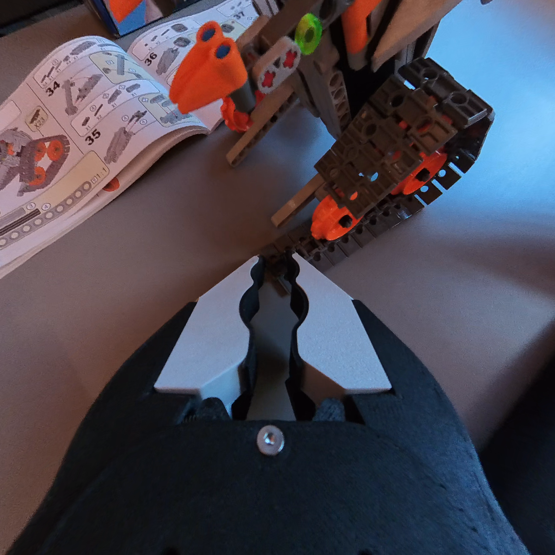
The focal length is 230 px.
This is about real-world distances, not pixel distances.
Straight-line distance, point 393,141 to point 125,94: 8 inches.
In the real scene, point 297,220 and point 46,223 are separated by 7 inches, point to point.
Taking depth into account, point 79,158 and point 308,290 are 8 inches apart.
The camera sees point 297,220 at a depth of 7 inches.
In camera coordinates, point 125,94 has a depth of 7 inches.
Seen from the camera, point 308,290 lies at a depth of 4 inches.
Point 31,430 sits 5 inches from the camera.
Subtracting the depth of point 393,141 from that of point 79,158 gives 3 inches.
